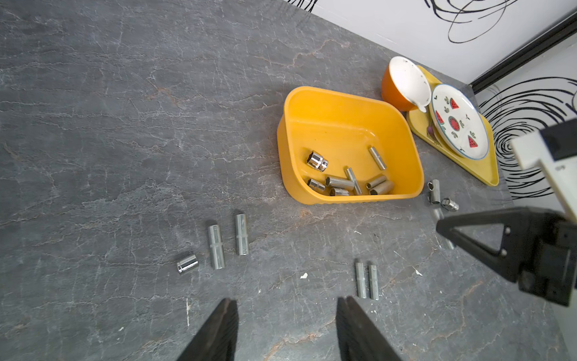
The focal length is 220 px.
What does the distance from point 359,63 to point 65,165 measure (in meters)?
0.545

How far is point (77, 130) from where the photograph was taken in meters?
0.254

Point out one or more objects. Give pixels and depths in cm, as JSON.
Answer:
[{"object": "deep yellow-orange storage box", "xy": [332, 117], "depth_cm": 39.5}]

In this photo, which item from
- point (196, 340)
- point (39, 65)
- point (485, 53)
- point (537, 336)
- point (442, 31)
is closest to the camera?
point (196, 340)

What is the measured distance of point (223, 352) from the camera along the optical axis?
7.7 cm

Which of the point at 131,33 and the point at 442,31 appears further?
the point at 442,31

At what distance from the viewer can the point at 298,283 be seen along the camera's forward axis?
301mm

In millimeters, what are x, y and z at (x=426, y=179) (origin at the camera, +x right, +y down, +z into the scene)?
(295, -1, 481)

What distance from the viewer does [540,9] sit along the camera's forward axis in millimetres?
558

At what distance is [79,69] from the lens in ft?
0.901

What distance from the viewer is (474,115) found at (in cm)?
61.6

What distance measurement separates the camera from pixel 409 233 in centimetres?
41.2

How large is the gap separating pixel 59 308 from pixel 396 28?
77.9 cm

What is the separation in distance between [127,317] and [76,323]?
40 mm

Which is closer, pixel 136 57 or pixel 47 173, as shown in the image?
pixel 47 173

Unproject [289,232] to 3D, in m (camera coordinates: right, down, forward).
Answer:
(0.002, 0.070, 0.318)

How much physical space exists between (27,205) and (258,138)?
0.261 m

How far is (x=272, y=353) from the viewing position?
10.32 inches
